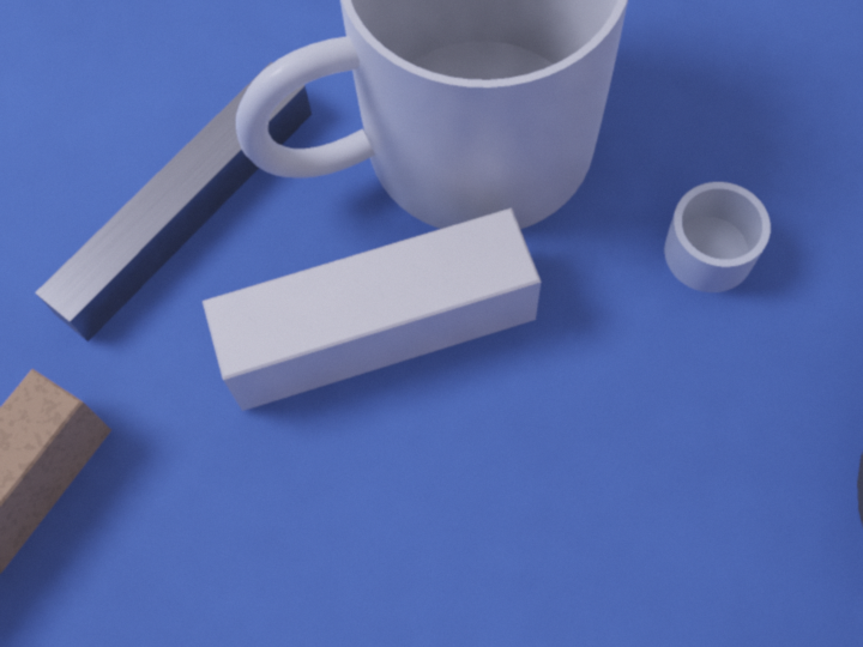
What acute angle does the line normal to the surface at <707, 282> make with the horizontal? About 1°.
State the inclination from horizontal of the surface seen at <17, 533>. About 90°.
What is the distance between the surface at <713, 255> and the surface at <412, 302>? About 11.2 cm.
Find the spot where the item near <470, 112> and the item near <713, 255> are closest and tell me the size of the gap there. About 3.5 cm.
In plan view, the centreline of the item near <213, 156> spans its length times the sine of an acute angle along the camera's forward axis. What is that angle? About 51°.
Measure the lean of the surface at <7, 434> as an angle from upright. About 90°.
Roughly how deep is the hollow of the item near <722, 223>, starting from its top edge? About 1.9 cm.
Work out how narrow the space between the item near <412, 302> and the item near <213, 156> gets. About 3.6 cm.
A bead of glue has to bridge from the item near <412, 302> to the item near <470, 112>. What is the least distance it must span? About 0.7 cm.
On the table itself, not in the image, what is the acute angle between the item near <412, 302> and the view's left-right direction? About 18°.
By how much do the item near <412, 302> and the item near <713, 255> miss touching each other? About 5.1 cm.
